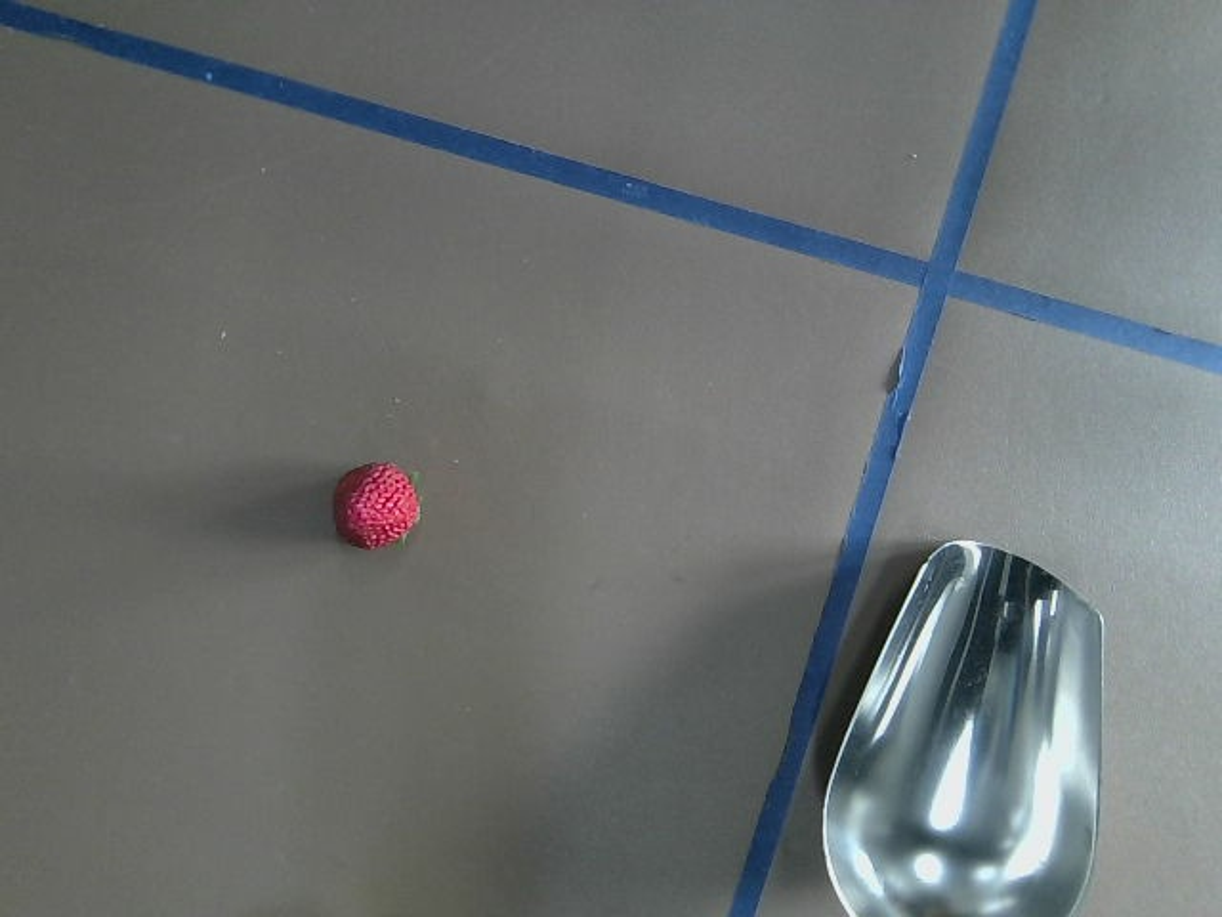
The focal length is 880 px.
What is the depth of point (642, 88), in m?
0.329
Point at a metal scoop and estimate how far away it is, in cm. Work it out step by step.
Pixel: (965, 738)
Edge pixels: (849, 727), (1100, 734)
Size in pixels = √((1100 - 849)² + (734 - 727)²) = 251 px
Physical size ≈ 9.4 cm
Distance from the camera = focal length × physical size / size in pixels = 880 × 9.4 / 251 = 33.0 cm
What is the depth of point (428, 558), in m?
0.339
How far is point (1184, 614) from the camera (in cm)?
33.9
